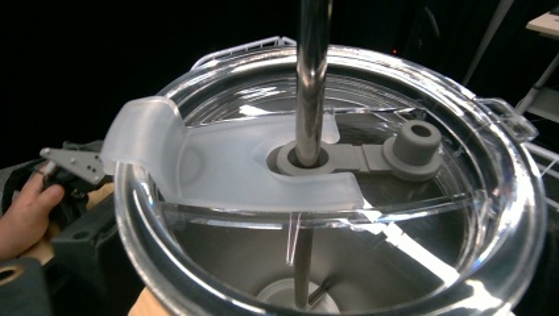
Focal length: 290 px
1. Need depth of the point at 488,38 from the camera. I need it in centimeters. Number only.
165.0
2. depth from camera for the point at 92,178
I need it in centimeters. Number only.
37.5
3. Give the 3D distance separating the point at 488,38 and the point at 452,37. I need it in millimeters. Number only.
182
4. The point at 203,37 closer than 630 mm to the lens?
No
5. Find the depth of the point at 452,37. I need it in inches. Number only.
67.9
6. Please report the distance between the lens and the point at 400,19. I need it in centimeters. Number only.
149.3
